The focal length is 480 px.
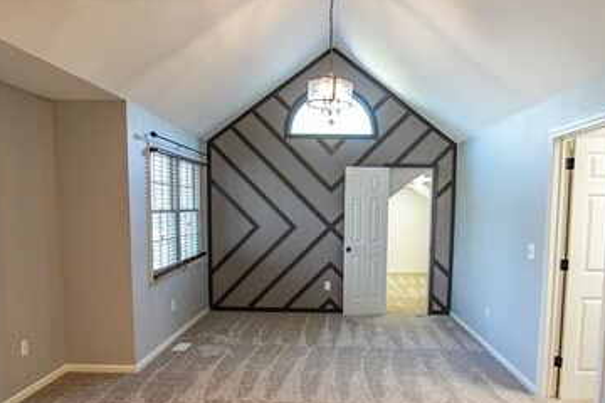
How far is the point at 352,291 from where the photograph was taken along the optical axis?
6306mm

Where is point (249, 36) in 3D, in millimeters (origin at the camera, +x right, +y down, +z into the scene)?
(-436, -1390, 4395)

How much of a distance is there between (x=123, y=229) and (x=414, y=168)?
12.5 feet

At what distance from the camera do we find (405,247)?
929 centimetres

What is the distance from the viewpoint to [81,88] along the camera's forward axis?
12.1 ft

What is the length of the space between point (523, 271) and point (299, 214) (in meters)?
3.23

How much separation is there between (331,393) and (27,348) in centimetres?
231

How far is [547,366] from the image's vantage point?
11.2 feet

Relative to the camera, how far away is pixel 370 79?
645 cm

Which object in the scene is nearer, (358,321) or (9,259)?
(9,259)

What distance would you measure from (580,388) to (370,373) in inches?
64.0

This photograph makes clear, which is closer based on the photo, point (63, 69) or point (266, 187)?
point (63, 69)

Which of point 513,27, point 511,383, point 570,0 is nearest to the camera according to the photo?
point 570,0

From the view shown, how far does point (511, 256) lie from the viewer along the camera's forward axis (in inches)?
166

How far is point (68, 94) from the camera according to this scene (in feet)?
12.8

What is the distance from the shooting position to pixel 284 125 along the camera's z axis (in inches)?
257

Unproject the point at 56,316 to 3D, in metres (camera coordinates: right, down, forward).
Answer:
(-2.01, 0.96, 4.01)

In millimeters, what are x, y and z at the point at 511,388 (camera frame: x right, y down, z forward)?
(1662, 1487, 3584)

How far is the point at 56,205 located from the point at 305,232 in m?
3.18

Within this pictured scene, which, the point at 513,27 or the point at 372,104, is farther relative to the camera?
the point at 372,104

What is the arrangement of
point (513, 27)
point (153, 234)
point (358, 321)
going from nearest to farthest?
1. point (513, 27)
2. point (153, 234)
3. point (358, 321)

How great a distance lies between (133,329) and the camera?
409 cm

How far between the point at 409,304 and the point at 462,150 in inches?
89.7
